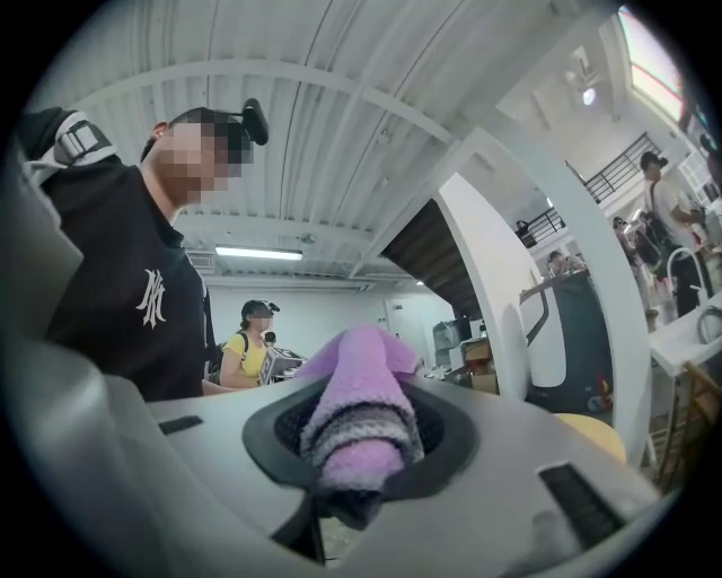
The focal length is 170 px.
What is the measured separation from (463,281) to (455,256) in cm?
59.3

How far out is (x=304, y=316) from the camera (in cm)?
310.5

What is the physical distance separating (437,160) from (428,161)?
0.110m

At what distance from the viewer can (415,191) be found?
59.64 inches

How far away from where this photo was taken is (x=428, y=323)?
4090 mm

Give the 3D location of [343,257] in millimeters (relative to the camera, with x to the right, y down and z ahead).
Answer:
(-315, -456, 2808)

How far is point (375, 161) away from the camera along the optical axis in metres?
1.420

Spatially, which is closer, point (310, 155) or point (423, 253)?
point (310, 155)

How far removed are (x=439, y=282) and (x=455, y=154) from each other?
205.8 centimetres

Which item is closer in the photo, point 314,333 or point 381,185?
point 381,185

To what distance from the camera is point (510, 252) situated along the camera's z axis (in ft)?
6.081

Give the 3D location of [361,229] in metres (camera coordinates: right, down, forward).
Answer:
(-0.012, -0.781, 2.333)

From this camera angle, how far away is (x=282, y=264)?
9.155ft

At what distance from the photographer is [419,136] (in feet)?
3.950

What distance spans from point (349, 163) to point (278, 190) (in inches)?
30.03

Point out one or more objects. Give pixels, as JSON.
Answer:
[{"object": "yellow shirt", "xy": [251, 360]}]

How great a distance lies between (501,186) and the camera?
3.402 m

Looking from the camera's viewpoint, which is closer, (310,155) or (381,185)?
(310,155)
